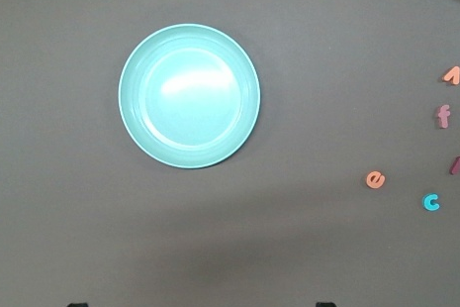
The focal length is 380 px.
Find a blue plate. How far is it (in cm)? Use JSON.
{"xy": [188, 82], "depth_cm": 54.3}
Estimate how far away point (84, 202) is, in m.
0.57
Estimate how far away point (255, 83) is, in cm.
52.9
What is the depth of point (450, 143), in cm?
55.7
